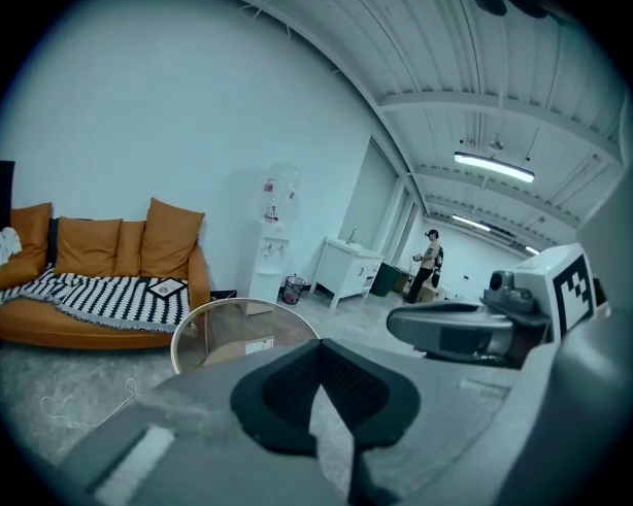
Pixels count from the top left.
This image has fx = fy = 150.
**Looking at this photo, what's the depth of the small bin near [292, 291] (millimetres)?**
1629

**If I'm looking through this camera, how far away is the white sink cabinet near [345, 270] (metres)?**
1.724

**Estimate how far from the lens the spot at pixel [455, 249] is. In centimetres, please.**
391.2

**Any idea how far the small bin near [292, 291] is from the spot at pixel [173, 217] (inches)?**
49.4

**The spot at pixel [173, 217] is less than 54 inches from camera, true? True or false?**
true

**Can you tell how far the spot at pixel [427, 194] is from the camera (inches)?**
143.7

